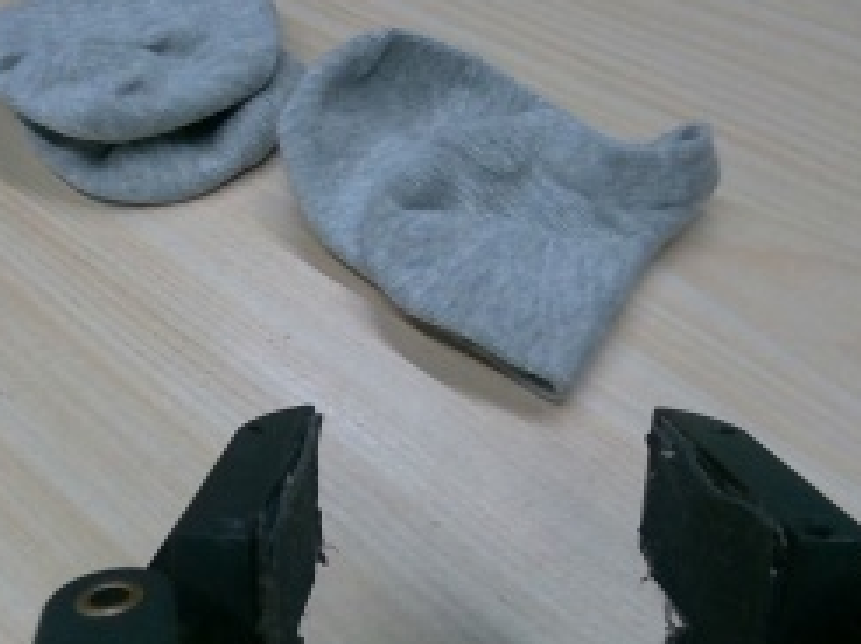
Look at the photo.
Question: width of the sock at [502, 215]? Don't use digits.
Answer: Nine centimetres

